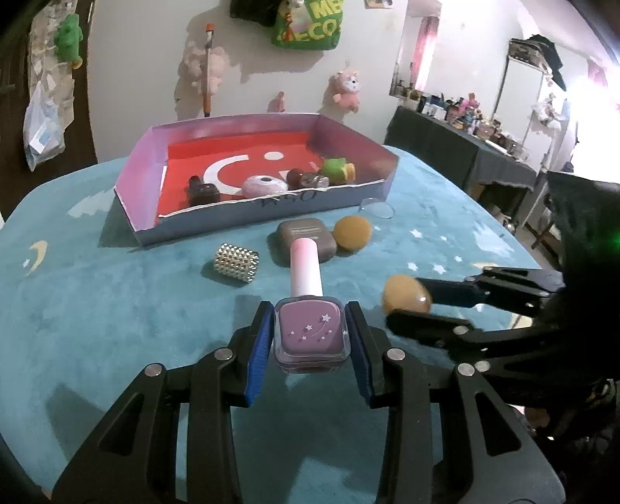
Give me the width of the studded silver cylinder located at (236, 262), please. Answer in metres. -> Close to 0.035 metres.
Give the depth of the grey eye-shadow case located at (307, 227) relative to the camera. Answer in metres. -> Approximately 0.221 metres.
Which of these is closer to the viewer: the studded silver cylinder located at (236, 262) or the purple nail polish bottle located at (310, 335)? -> The purple nail polish bottle, by the look of it.
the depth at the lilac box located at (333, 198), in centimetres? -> Depth: 26.1 centimetres.
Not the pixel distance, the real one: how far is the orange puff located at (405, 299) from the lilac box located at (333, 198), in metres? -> It comes to 0.151 metres.
